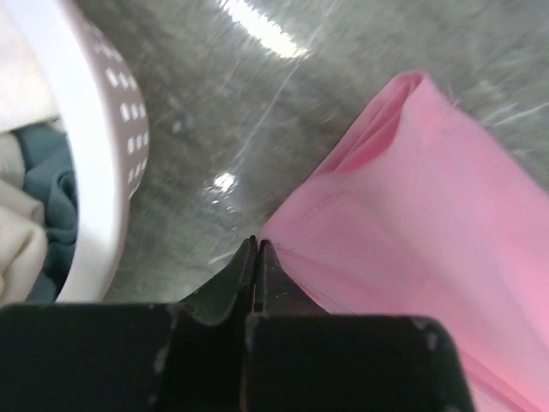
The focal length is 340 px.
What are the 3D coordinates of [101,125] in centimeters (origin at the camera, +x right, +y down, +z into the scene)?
(-3.7, -1.8, 7.1)

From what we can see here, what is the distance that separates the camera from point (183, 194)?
170mm

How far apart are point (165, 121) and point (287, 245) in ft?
0.279

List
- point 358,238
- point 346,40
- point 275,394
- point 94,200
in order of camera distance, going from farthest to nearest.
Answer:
point 358,238 > point 346,40 > point 94,200 > point 275,394

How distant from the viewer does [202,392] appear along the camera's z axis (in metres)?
0.051

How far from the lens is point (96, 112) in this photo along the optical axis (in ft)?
0.230

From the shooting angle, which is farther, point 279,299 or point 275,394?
point 279,299

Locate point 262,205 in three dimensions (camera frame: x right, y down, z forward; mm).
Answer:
(-6, -1, 170)

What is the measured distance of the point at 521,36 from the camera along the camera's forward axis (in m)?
0.141

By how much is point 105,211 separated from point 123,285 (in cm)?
12.8

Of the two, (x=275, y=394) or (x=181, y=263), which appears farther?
(x=181, y=263)

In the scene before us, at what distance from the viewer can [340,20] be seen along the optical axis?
141mm

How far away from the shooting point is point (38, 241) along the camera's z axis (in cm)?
11.2

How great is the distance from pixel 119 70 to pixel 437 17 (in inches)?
5.14

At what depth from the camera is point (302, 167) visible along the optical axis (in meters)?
0.163

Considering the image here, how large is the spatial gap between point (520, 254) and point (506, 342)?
0.055m

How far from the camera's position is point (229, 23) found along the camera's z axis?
143 millimetres
